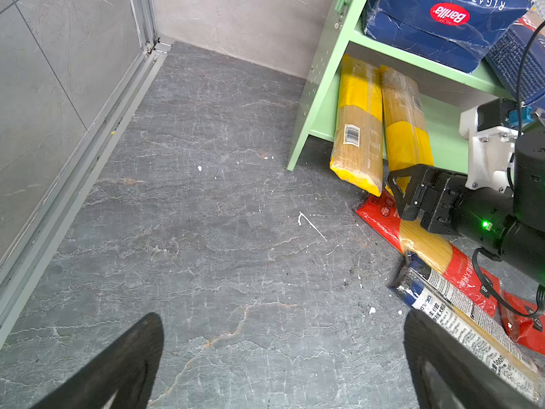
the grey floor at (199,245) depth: 16.0 in
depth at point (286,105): 22.8 in
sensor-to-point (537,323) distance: 16.4 in
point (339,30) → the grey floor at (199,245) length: 13.5 in
